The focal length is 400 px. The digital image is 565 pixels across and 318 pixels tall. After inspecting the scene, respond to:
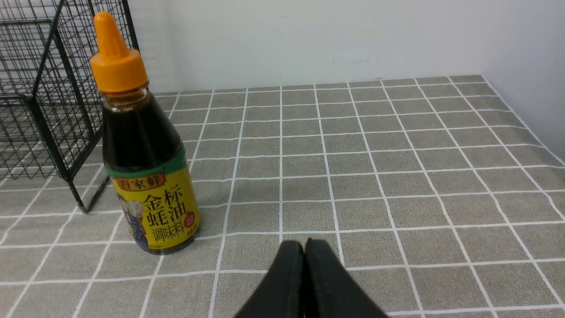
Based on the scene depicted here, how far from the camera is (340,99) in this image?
1.754 ft

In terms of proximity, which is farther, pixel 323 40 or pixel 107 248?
pixel 323 40

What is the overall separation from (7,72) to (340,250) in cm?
52.0

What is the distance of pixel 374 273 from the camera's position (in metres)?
0.302

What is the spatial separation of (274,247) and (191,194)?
0.259 feet

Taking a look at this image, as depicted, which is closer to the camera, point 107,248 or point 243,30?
point 107,248

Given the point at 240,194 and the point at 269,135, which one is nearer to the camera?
the point at 240,194

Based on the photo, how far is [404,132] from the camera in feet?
1.509

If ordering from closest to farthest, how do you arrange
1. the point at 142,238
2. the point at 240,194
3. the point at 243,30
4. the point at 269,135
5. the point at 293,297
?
the point at 293,297 → the point at 142,238 → the point at 240,194 → the point at 269,135 → the point at 243,30

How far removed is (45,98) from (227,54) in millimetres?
252

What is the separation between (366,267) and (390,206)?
7.5 cm

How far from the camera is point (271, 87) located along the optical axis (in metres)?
0.575

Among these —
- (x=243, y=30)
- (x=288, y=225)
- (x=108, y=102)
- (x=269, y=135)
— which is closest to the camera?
(x=108, y=102)

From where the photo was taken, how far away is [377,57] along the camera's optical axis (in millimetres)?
561

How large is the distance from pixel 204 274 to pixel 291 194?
0.369ft

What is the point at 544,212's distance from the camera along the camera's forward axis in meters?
0.345

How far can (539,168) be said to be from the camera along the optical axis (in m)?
0.394

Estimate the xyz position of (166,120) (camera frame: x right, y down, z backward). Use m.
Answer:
(-0.089, -0.033, -0.287)

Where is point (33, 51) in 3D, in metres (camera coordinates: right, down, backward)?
(-0.340, -0.152, -0.531)

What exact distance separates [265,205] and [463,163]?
205mm

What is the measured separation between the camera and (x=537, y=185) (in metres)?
0.374

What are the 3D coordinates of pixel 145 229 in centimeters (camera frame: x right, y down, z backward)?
(-11.0, 4.8, -30.5)

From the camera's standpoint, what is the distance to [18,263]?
325 millimetres
